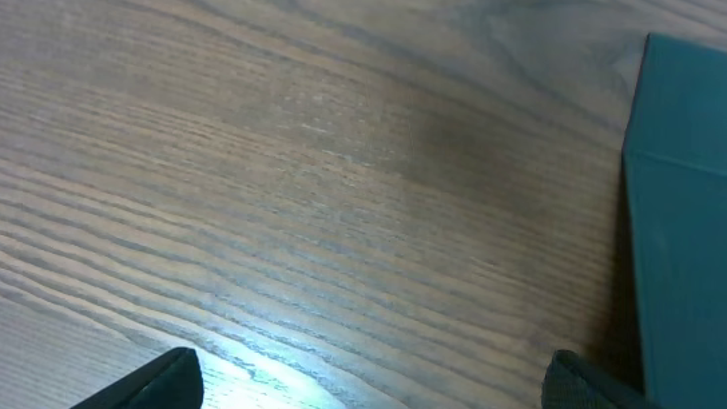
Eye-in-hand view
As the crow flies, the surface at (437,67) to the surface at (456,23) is 1.2 inches.
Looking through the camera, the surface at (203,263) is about 10.3 inches away.
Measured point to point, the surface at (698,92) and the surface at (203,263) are 12.8 inches apart.
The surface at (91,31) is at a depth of 11.0 inches.
